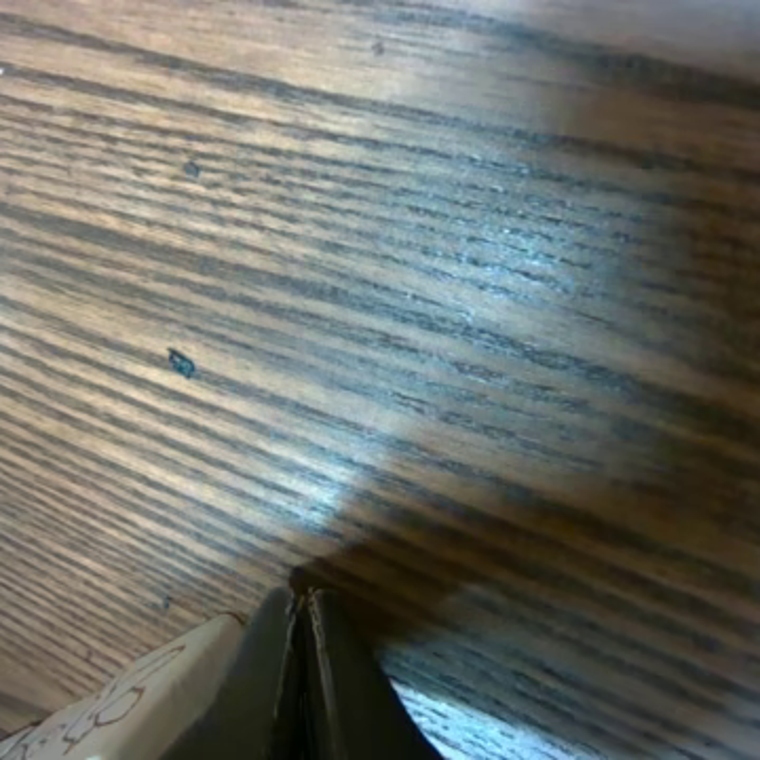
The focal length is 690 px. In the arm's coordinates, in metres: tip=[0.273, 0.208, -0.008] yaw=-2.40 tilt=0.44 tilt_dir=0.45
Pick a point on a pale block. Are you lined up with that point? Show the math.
Pale block: at (125, 714)
Where the gripper would land: (308, 611)
Gap right in the image ≈ -0.017 m
Gap up in the image ≈ -0.009 m
Image right, in the arm's axes = (cos(yaw), sin(yaw)) = (cos(-2.40), sin(-2.40)) = (-0.737, -0.675)
Image up, in the arm's axes = (-sin(yaw), cos(yaw)) = (0.675, -0.737)
Move = gap right × image right + gap up × image up = -0.017 × (-0.737, -0.675) + (-0.009) × (0.675, -0.737) = (0.006, 0.018) m
Target = tip + move = (0.273, 0.208) + (0.006, 0.018) = (0.279, 0.226) m
Distance to move = √(0.006² + 0.018²) = 0.019 m
Lined up (within 0.02 m)? 0.019 < 0.02, so yes
